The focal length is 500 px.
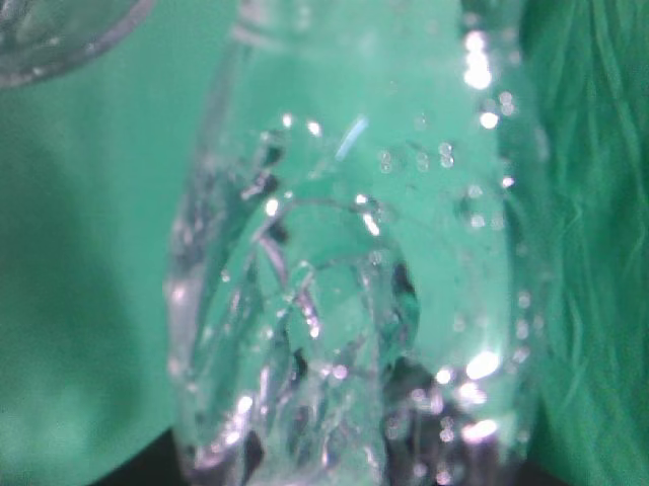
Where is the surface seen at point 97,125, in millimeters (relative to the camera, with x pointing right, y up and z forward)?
(-85, 37, 186)

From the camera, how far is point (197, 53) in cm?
21.8

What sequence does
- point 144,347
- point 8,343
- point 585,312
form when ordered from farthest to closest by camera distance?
point 585,312 → point 144,347 → point 8,343

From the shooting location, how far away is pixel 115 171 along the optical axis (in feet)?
0.624

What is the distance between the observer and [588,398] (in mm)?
390

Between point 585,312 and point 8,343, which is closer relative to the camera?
point 8,343

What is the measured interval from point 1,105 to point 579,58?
1.207 ft

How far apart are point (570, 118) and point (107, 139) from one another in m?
0.331

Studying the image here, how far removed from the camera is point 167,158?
0.679 feet

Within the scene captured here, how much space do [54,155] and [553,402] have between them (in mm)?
400

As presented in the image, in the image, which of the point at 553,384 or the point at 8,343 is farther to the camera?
the point at 553,384

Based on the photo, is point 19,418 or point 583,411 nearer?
point 19,418

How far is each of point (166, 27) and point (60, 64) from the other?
4.9 centimetres

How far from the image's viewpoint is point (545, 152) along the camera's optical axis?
390 mm

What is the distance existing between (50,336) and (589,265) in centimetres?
36.0

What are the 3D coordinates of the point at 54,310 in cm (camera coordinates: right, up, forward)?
(-9.6, -3.0, 17.6)

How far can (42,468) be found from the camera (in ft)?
0.555

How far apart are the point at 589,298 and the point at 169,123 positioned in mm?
333

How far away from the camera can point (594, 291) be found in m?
0.379

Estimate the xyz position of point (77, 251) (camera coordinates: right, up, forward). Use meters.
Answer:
(-0.090, -0.010, 0.181)

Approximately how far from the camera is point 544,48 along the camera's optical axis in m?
0.384

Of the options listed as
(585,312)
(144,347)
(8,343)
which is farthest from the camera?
(585,312)

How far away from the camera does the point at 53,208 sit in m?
0.175
